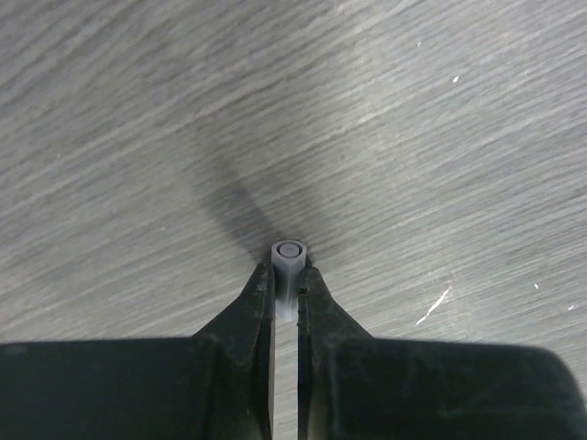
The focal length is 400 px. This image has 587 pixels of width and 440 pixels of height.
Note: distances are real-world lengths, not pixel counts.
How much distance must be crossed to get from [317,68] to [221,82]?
0.026 metres

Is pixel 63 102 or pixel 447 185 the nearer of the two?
pixel 63 102

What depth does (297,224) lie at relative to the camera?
0.450ft

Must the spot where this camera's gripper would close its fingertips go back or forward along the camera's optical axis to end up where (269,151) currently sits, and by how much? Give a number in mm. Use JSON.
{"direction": "back", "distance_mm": 29}

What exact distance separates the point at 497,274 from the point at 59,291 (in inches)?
6.76

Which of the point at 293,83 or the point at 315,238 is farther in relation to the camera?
the point at 315,238

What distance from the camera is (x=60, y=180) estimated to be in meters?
0.123

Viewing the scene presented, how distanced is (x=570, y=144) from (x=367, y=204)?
65 millimetres

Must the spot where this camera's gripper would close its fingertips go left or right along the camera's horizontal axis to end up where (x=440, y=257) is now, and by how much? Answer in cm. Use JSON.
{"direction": "right", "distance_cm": 5.9}

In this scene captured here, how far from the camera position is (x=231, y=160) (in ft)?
0.400

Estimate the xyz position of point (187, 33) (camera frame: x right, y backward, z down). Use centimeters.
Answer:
(-2.7, -10.0, -4.7)

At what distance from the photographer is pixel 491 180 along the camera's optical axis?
5.09 inches

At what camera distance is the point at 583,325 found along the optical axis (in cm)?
17.8

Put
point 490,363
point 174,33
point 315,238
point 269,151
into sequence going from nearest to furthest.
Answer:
point 490,363
point 174,33
point 269,151
point 315,238

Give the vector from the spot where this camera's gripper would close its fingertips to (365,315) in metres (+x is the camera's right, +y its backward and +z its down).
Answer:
(0.034, -0.018, 0.022)

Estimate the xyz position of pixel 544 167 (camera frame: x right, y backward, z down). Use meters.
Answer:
(0.081, -0.127, -0.017)

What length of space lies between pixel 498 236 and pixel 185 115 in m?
0.115

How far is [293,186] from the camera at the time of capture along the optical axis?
5.04 inches

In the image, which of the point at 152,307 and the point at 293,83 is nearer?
the point at 293,83

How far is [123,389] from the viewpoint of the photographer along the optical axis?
0.031 meters

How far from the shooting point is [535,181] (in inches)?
5.13

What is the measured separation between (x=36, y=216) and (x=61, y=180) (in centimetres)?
1.9

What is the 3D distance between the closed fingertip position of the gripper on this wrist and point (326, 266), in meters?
0.016

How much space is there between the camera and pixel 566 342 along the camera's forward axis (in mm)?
185

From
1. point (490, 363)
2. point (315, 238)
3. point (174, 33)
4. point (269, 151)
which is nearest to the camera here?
point (490, 363)

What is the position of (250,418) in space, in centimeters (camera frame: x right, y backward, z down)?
(-0.7, -6.1, 3.1)

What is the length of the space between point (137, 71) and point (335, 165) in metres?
0.062
